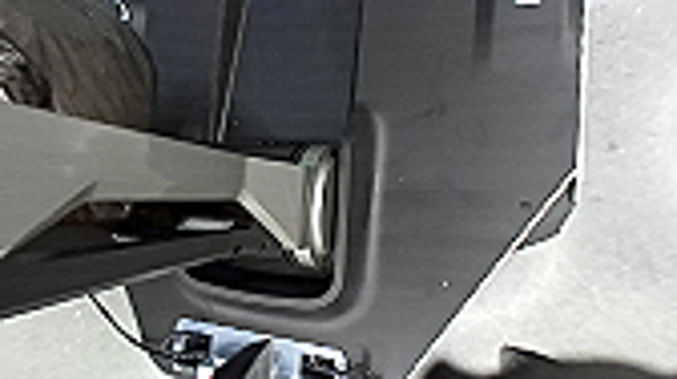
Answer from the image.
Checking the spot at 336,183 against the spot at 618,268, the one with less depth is the spot at 336,183.
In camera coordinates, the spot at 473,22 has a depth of 18.5 inches.
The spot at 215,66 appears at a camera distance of 22.3 inches.
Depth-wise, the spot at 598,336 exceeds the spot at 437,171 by 4.8 inches.
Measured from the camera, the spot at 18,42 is 9.3 inches away.
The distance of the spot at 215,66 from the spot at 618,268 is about 29.1 inches.
